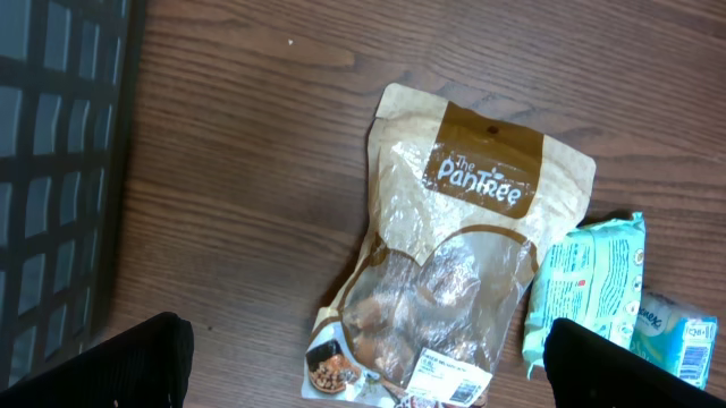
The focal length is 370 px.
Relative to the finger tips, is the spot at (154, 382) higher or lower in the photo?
The spot at (154, 382) is lower in the photo.

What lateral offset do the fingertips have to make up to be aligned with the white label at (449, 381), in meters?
Roughly 0.059 m right.

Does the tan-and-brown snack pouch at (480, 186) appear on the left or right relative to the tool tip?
For the tan-and-brown snack pouch at (480, 186), it's right.

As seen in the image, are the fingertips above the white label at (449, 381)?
Yes.

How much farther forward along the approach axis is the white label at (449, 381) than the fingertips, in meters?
It's 0.100 m.

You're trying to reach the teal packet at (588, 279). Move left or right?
My answer: right.

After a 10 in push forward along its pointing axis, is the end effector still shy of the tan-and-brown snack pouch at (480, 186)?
no

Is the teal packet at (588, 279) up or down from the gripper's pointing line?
The gripper should go down.

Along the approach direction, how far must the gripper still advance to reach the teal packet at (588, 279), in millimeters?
Approximately 135 mm.

